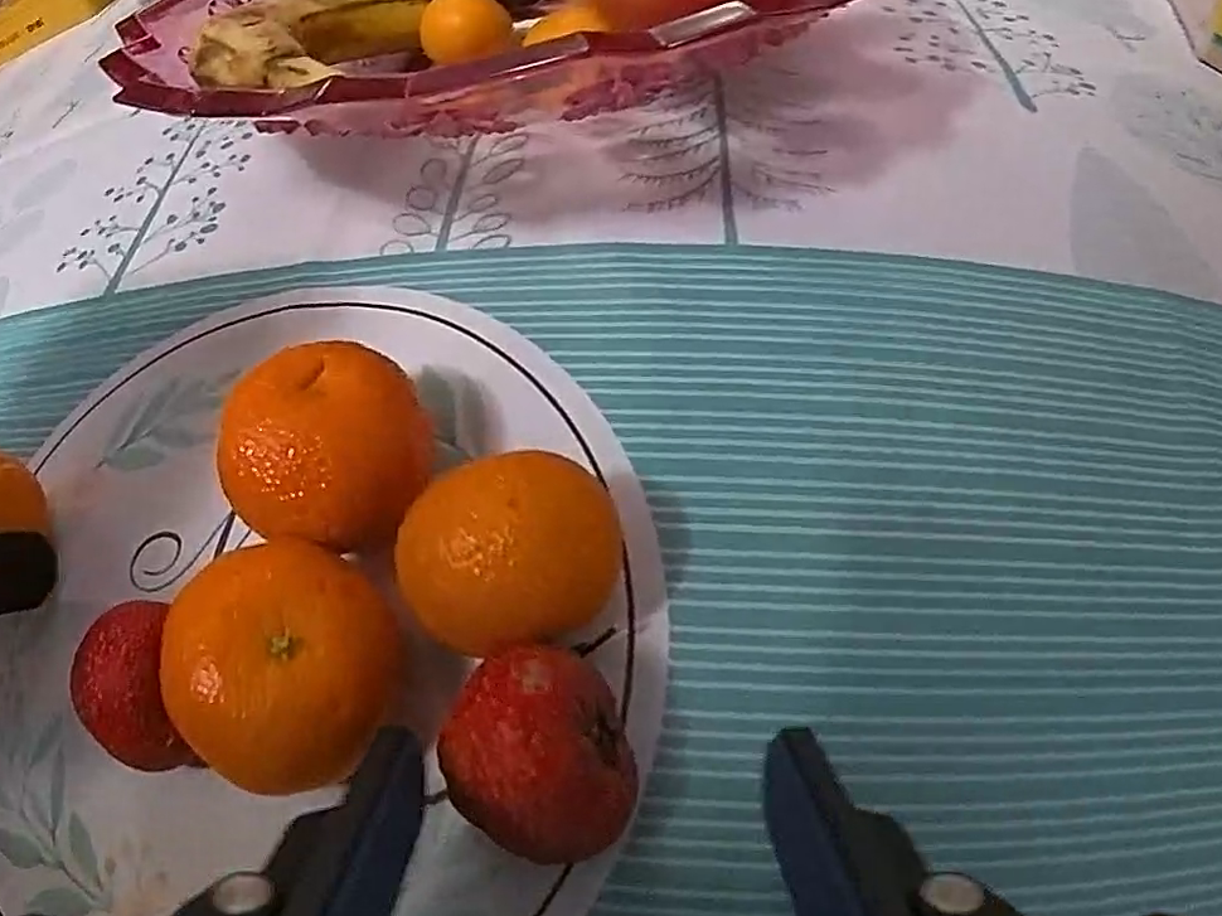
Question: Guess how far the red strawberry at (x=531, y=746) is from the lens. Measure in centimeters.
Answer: Somewhere near 11.1 centimeters.

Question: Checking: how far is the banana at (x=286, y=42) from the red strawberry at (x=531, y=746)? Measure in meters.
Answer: Straight line: 0.185 meters.

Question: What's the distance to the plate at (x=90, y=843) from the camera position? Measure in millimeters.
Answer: About 141 millimeters.

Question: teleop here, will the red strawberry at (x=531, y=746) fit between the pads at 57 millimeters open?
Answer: yes

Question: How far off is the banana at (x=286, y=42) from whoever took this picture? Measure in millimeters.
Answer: Depth: 161 millimeters.

